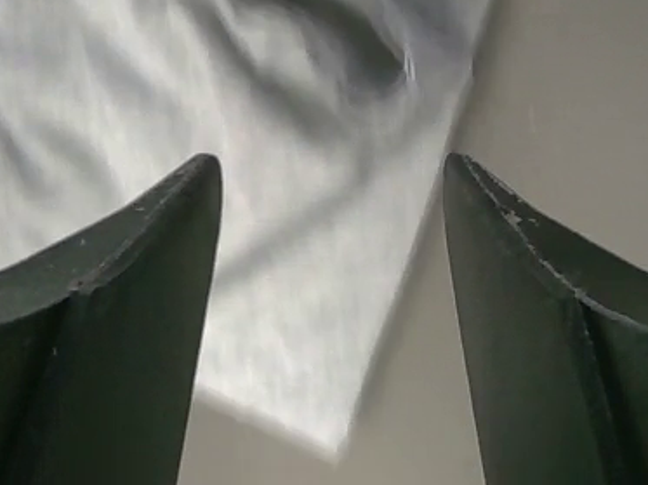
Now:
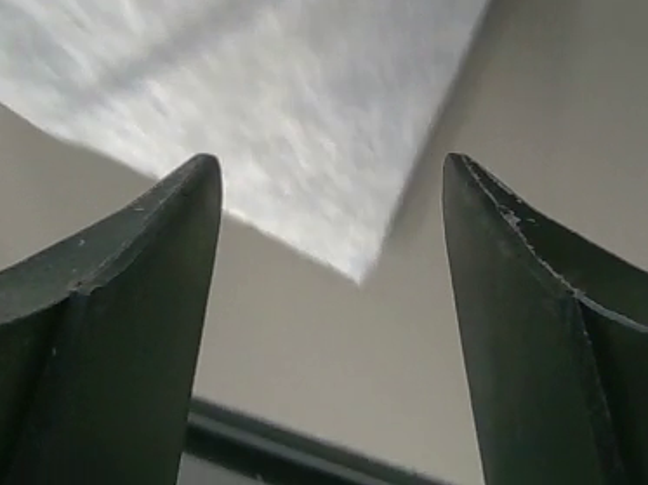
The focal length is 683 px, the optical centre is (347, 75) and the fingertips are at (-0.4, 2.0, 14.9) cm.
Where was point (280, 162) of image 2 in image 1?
[272, 364]
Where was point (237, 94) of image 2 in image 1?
[241, 319]
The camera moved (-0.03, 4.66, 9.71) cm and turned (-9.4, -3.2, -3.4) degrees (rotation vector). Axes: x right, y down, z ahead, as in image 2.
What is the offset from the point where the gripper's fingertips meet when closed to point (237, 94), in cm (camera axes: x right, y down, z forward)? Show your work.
In image 1: (241, 319)
Lens distortion: small
Corrected for the turn = (241, 319) rotated by (9.4, 3.2, 3.4) degrees = (273, 192)
Shift in y = 192 − 94 = 98 px
Pixels from centre = 192 − 75 = 117 px
Depth = (focal length × move down − pixels from centre × move ahead) ÷ shift = (683 × 4.66 − 117 × 9.71) ÷ 98 = (3182.78 − 1136.07) ÷ 98 = 2046.71 ÷ 98 = 20.9 cm
Right of the camera = (x − centre x) × depth ÷ focal length = (237 − 347) × 20.9 ÷ 683 = -3.4 cm
Down from the camera = (y − centre y) × depth ÷ focal length = (94 − 75) × 20.9 ÷ 683 = 0.6 cm
Offset = (right, down, depth) − fingertips = (-3.4, 0.6, 20.9) − (-0.4, 2.0, 14.9) = (-3.0, -1.4, 6.0) cm
Would the fingertips close on that exact spot? no
